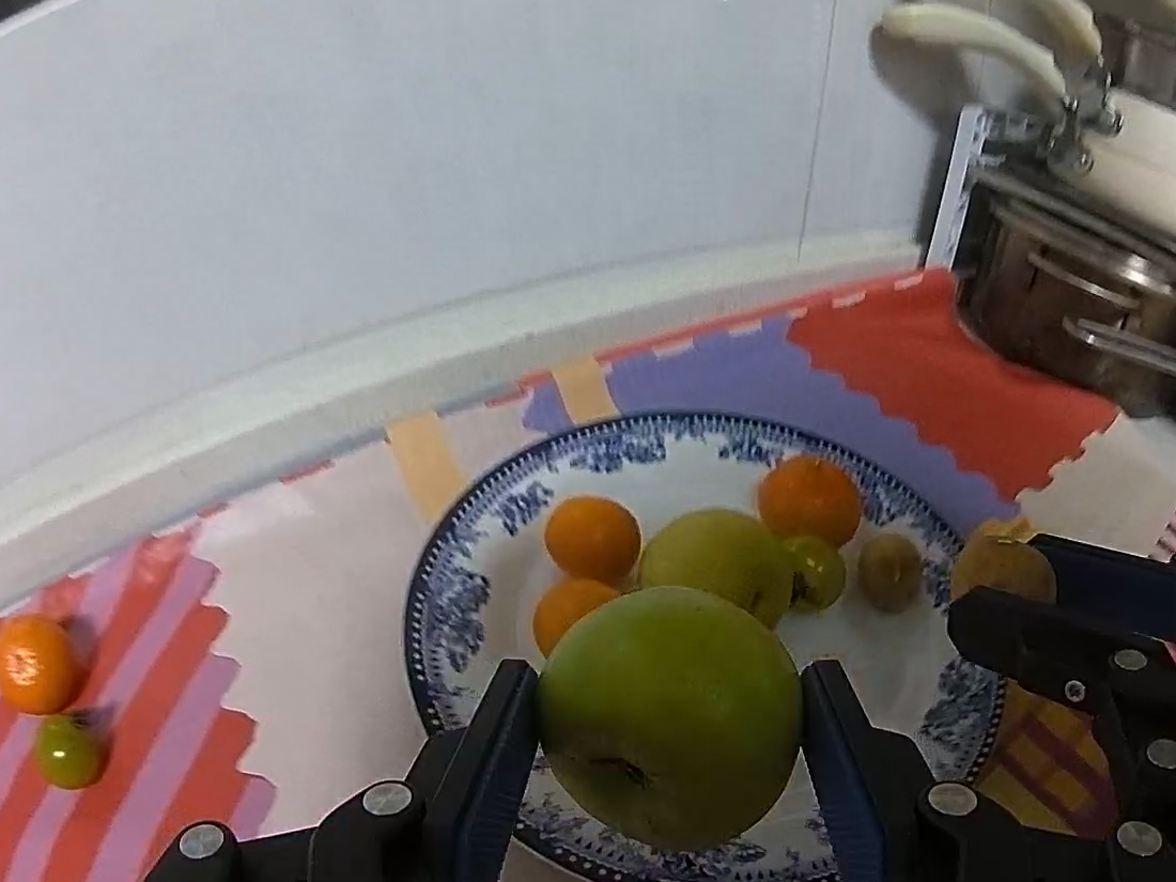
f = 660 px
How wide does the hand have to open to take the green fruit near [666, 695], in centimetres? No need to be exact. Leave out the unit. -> 4
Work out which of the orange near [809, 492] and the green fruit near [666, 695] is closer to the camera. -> green fruit
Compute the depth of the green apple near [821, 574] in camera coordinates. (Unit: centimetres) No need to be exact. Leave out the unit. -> 23
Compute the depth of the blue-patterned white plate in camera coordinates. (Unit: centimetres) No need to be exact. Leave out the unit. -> 24
